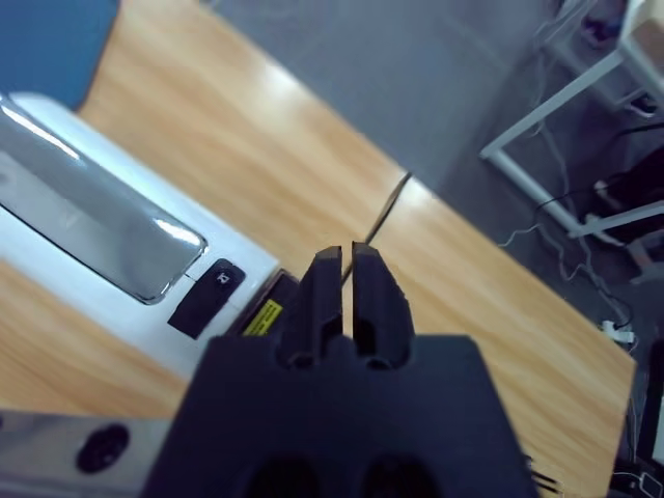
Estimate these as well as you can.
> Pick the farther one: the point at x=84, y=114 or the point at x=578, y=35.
the point at x=578, y=35
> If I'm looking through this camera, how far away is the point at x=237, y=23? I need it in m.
1.37 metres
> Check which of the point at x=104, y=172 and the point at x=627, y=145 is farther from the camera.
the point at x=627, y=145
